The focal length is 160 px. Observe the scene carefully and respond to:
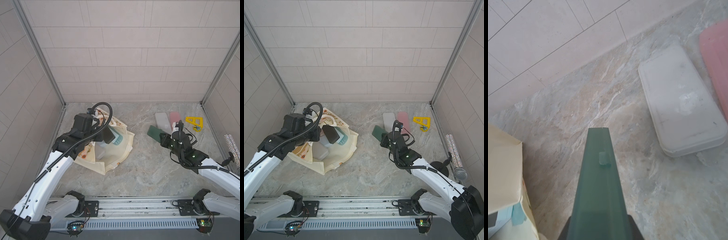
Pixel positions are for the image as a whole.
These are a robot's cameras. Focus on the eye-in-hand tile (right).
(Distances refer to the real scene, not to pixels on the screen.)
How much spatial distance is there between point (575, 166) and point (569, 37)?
1.089 ft

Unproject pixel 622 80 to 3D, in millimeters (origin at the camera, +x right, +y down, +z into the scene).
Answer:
(33, -90, 400)

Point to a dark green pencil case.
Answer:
(598, 190)

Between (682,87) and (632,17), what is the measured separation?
10.07 inches

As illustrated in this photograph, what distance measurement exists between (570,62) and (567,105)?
0.448 feet

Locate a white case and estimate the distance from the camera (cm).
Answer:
(680, 100), 27.2 cm

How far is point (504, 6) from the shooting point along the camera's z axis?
39.9cm

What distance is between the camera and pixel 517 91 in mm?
589

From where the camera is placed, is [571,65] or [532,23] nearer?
[532,23]

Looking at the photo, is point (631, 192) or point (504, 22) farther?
point (504, 22)

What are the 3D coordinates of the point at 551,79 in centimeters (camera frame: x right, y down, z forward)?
(-19.7, -12.9, 54.4)

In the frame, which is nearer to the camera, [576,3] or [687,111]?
[687,111]

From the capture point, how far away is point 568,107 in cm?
45.7

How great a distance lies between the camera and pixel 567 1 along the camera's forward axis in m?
0.395

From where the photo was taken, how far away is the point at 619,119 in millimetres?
345

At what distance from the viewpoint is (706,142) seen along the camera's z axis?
8.99 inches

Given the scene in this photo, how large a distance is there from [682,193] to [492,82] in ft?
2.162

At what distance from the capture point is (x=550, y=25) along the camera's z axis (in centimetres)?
42.9

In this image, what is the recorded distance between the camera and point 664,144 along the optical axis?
0.249 m
